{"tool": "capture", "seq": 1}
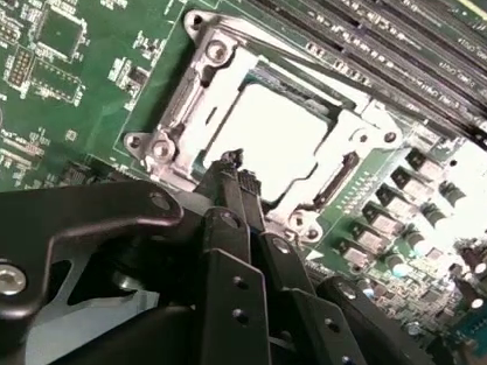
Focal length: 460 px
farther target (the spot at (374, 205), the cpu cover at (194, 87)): the spot at (374, 205)
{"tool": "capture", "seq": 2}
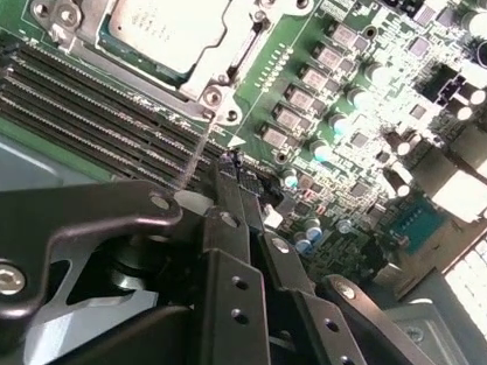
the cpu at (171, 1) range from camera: 188 millimeters
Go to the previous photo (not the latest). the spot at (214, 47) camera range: 179 millimeters
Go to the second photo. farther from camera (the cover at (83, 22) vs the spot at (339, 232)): the spot at (339, 232)
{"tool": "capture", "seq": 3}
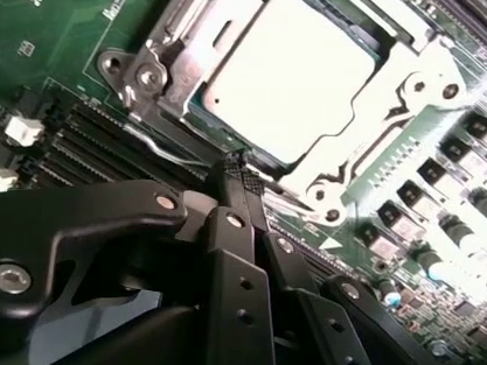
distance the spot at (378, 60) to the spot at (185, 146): 67 millimeters
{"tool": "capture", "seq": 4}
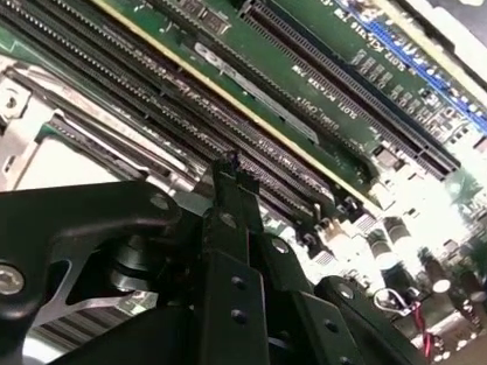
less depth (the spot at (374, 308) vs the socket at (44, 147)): the spot at (374, 308)
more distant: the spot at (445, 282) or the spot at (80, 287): the spot at (445, 282)
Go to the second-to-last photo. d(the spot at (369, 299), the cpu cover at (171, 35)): 93 millimeters
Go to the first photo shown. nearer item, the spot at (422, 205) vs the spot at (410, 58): the spot at (410, 58)
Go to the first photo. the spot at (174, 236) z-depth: 111 millimeters
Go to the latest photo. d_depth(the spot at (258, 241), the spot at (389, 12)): 43 millimeters
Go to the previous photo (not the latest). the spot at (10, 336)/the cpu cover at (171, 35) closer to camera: the spot at (10, 336)
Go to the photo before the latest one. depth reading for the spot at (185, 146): 159 millimeters
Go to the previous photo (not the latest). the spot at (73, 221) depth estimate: 87 millimeters
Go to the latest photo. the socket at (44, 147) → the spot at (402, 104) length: 125 millimeters
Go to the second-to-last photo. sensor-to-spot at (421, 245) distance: 184 millimeters
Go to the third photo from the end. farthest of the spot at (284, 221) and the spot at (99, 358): the spot at (284, 221)
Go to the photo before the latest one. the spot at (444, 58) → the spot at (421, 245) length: 70 millimeters
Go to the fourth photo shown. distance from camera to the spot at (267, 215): 183 millimeters
